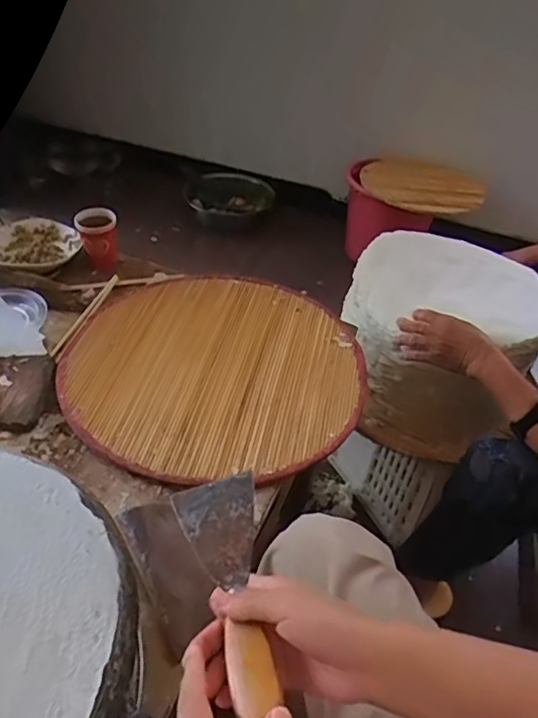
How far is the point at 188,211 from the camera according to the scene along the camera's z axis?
2.163 meters

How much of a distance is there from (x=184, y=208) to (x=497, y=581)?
165.2 cm

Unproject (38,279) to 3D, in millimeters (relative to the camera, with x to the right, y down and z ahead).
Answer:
(-387, -133, 950)

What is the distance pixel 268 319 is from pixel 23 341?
39.3cm

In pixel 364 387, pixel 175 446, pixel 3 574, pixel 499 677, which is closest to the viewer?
pixel 499 677

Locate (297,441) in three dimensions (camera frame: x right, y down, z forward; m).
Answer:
(0.037, 0.108, 0.746)

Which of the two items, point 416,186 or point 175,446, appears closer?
point 175,446

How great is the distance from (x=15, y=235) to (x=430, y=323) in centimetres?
77.8

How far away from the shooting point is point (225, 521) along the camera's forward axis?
446 millimetres

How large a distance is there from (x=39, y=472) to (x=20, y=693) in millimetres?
190

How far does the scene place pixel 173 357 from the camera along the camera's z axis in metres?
0.864

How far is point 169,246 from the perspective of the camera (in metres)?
2.251

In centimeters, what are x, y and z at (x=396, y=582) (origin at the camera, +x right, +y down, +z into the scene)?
(12.3, 21.6, 54.9)

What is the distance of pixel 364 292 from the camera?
3.221 ft

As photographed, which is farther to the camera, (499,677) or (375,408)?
(375,408)

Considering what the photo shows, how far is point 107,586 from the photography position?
0.444 metres

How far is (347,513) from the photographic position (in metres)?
1.172

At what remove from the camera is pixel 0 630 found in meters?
0.405

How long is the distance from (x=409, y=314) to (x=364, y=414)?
0.656ft

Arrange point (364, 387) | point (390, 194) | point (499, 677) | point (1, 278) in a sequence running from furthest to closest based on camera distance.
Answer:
point (390, 194) → point (1, 278) → point (364, 387) → point (499, 677)

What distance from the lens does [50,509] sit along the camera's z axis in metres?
0.491

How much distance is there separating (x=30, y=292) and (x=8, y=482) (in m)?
0.508

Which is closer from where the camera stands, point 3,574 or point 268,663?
point 268,663
